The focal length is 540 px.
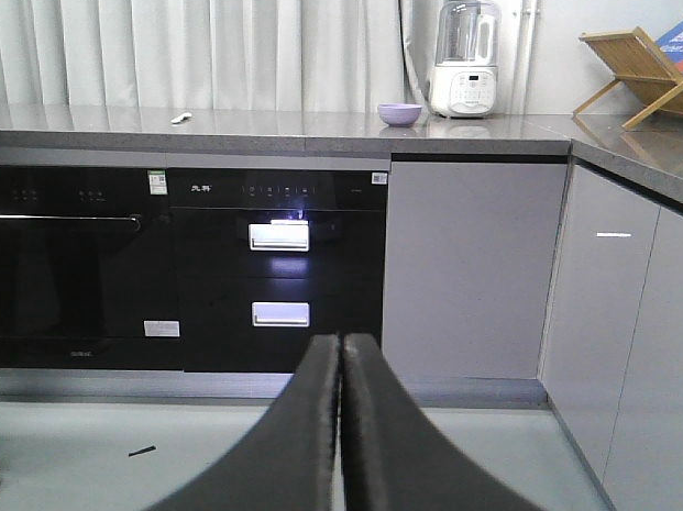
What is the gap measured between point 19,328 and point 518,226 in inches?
56.76

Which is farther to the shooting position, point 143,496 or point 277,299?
point 277,299

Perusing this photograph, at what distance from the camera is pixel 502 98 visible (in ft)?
6.350

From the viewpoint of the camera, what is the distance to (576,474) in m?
1.444

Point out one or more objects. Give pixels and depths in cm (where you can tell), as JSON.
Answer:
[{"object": "wooden rack", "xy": [641, 69], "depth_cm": 161.9}, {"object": "blender", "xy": [465, 58], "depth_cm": 179.8}, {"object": "grey countertop", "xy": [268, 123]}, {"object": "lavender bowl", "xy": [399, 114], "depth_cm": 154.7}, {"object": "spoon", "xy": [182, 118], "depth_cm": 165.3}]

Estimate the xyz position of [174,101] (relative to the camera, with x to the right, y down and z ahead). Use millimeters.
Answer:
(-612, -565, 1998)

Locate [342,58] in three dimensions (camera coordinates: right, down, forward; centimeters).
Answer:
(0.3, -69.4, 191.2)

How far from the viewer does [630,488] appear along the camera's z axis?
3.802 feet

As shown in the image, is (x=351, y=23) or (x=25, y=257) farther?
(x=351, y=23)

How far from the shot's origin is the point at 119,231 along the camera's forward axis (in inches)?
58.74

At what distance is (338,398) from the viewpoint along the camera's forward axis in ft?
0.307

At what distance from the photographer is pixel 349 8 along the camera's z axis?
186.0 cm

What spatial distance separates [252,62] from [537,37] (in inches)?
38.91

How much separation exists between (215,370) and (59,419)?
1.517 feet

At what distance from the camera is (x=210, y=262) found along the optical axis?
5.012 ft

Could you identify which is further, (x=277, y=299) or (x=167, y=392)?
(x=167, y=392)

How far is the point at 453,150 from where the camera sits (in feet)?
4.587

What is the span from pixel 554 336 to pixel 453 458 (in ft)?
5.253
